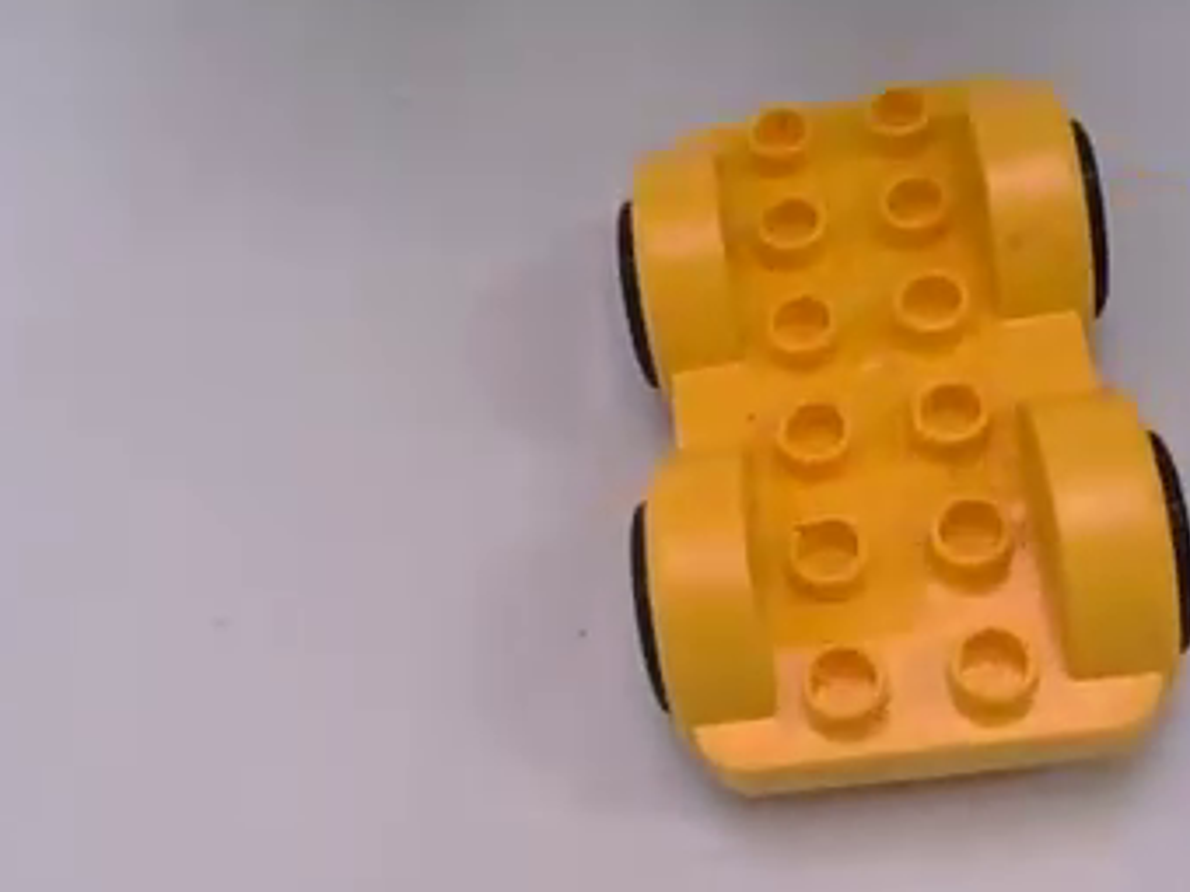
[INFO] the studded yellow block located at (918, 550) grip opening: 5.0cm
[INFO] farthest of the studded yellow block located at (918, 550) and the wheel located at (628, 271): the wheel
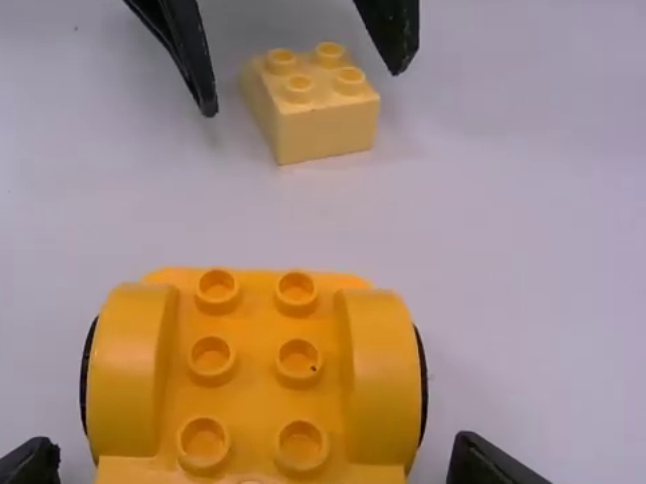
[INFO] the pale yellow plastic block located at (312, 103) grip opening: 4.1cm
[INFO] farthest of the pale yellow plastic block located at (312, 103) and the yellow build located at (253, 400): the pale yellow plastic block
